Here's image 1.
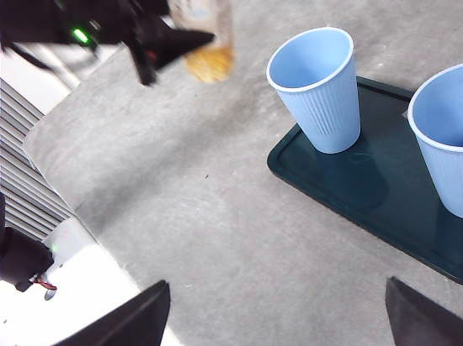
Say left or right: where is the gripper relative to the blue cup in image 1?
Left
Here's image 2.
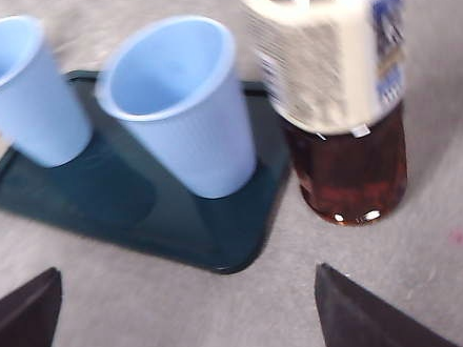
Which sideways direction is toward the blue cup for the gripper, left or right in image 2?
Left
